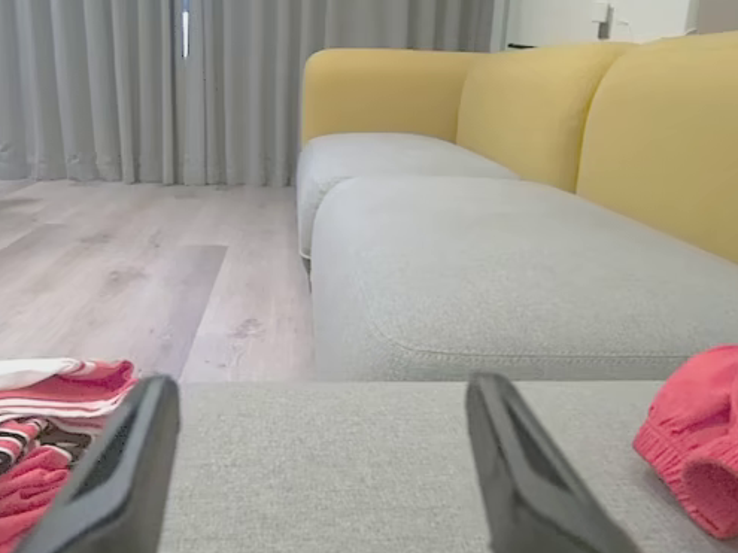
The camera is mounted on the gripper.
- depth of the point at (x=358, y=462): 0.38 meters.
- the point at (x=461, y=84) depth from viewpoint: 2.89 meters.
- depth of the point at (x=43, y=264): 2.15 meters.
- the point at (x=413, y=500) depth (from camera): 0.34 meters.
